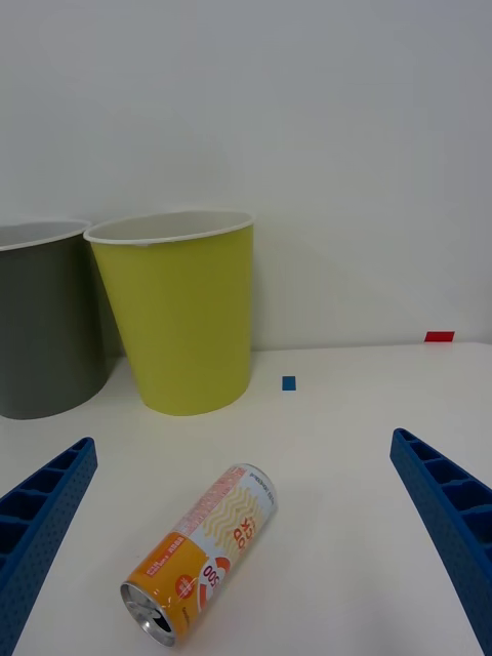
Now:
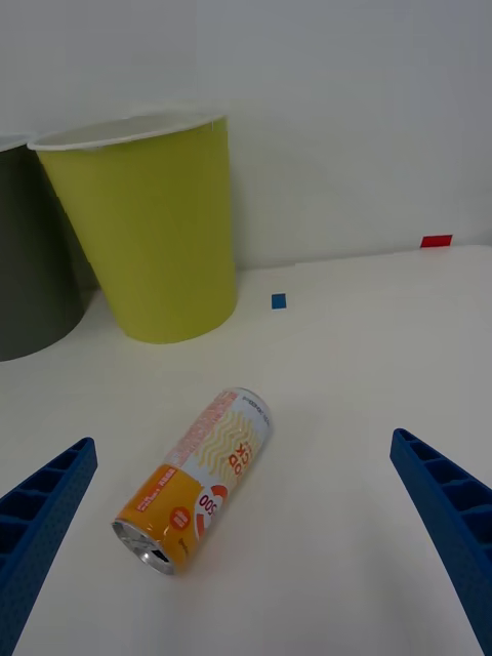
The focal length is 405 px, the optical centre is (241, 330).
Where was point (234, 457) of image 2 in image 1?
[238, 531]
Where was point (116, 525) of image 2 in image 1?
[124, 588]
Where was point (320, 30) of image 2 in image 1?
[337, 157]
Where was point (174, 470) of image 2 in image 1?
[183, 539]
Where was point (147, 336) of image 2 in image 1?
[164, 407]
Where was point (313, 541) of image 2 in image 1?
[308, 623]
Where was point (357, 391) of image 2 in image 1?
[358, 476]
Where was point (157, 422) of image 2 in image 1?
[167, 491]
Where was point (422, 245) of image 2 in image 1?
[426, 340]
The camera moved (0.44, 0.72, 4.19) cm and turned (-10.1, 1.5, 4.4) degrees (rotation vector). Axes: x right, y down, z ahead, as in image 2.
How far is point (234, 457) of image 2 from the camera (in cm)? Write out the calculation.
Match in image 1: (238, 531)
Lens distortion: small
Without the rotation = (238, 531) rotated by (10.1, -1.5, -4.4) degrees = (240, 449)
Disparity in y = 449 - 457 = -8 px, too small to triangulate
Estimated depth: about 28.9 cm
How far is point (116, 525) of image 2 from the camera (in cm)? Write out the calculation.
Match in image 1: (124, 588)
Lens distortion: small
Without the rotation = (124, 588) rotated by (10.1, -1.5, -4.4) degrees = (139, 506)
Disparity in x = 139 - 116 = 23 px
Pixels from centre = 139 - 241 = -102 px
Depth = (focal length * move right - pixels from centre * move ahead) / disparity = (405 * 0.44 - (-102) * 4.19) / 23 = (178.2 - (-427.38)) / 23 = 605.58 / 23 = 26.3 cm
